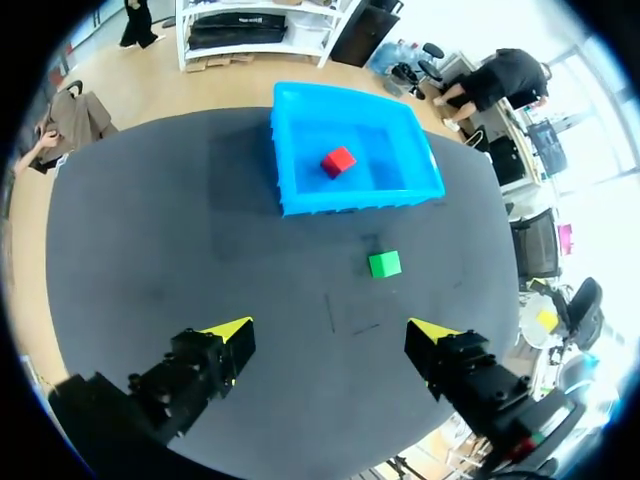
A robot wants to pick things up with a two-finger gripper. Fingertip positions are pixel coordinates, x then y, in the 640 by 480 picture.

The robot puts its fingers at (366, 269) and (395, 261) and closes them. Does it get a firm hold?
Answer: Yes

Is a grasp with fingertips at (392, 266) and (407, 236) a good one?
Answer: No

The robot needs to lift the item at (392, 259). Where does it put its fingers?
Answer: [[371, 283], [389, 249]]

